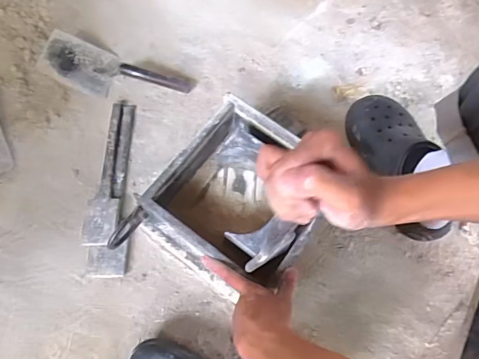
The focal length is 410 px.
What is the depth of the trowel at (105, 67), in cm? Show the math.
Edges: (48, 41), (189, 92)
Actual span ≈ 29.1 cm
Span in the image = sqrt((189 - 48)^2 + (92 - 41)^2) = 150 px
Depth = focal length * actual span / span in the image = 410 * 29.1 / 150 = 79.5 cm
